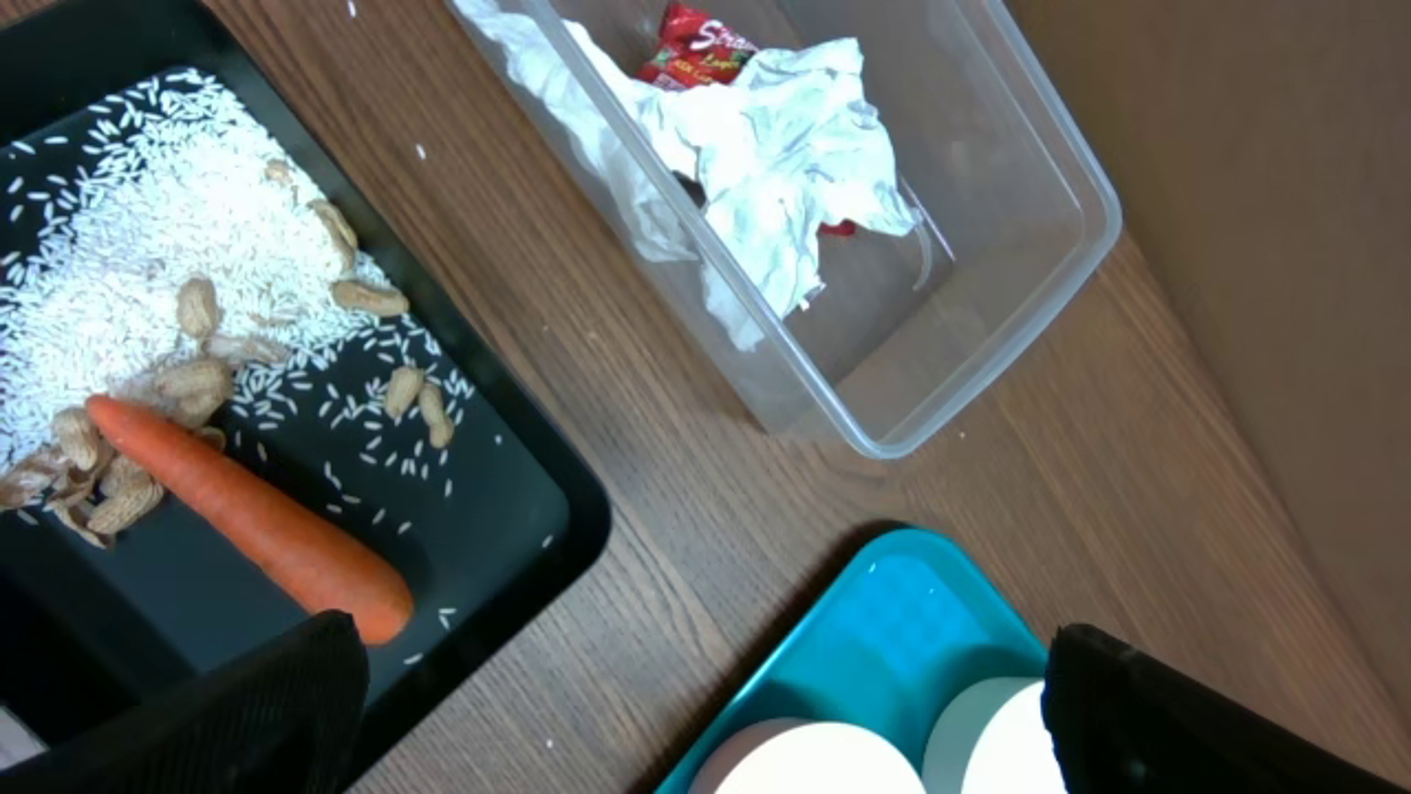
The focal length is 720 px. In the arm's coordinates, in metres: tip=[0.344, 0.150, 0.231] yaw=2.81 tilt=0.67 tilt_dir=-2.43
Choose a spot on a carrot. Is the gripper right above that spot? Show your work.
Carrot: at (311, 559)
Where the gripper would land: (503, 531)
Offset right in the picture ≈ -0.071 m
Offset up in the picture ≈ -0.008 m
Picture right, in the arm's axes = (cos(yaw), sin(yaw)) = (cos(2.81), sin(2.81)) = (-0.946, 0.326)
Picture up, in the arm's axes = (-sin(yaw), cos(yaw)) = (-0.326, -0.946)
Move = offset right × picture right + offset up × picture up = -0.071 × (-0.946, 0.326) + (-0.008) × (-0.326, -0.946) = (0.070, -0.016) m
New position = tip + move = (0.344, 0.150) + (0.070, -0.016) = (0.414, 0.134) m
Length of the move = √(0.070² + (-0.016)²) = 0.072 m
Lined up (within 0.02 m)? 0.072 ≥ 0.02, so no
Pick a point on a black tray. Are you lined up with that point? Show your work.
Black tray: at (139, 616)
Where the gripper would land: (503, 531)
Offset right in the picture ≈ -0.132 m
Offset up in the picture ≈ -0.029 m
Picture right, in the arm's axes = (cos(yaw), sin(yaw)) = (cos(2.81), sin(2.81)) = (-0.946, 0.326)
Picture up, in the arm's axes = (-sin(yaw), cos(yaw)) = (-0.326, -0.946)
Move = offset right × picture right + offset up × picture up = -0.132 × (-0.946, 0.326) + (-0.029) × (-0.326, -0.946) = (0.134, -0.016) m
New position = tip + move = (0.344, 0.150) + (0.134, -0.016) = (0.478, 0.134) m
Length of the move = √(0.134² + (-0.016)²) = 0.135 m
Lined up (within 0.02 m)? 0.135 ≥ 0.02, so no
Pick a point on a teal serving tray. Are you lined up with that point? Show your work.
Teal serving tray: at (913, 629)
Where the gripper would land: (503, 531)
Offset right in the picture ≈ 0.217 m
Offset up in the picture ≈ -0.058 m
Picture right, in the arm's axes = (cos(yaw), sin(yaw)) = (cos(2.81), sin(2.81)) = (-0.946, 0.326)
Picture up, in the arm's axes = (-sin(yaw), cos(yaw)) = (-0.326, -0.946)
Move = offset right × picture right + offset up × picture up = 0.217 × (-0.946, 0.326) + (-0.058) × (-0.326, -0.946) = (-0.186, 0.126) m
New position = tip + move = (0.344, 0.150) + (-0.186, 0.126) = (0.158, 0.276) m
Length of the move = √((-0.186)² + 0.126²) = 0.225 m
Lined up (within 0.02 m)? 0.225 ≥ 0.02, so no
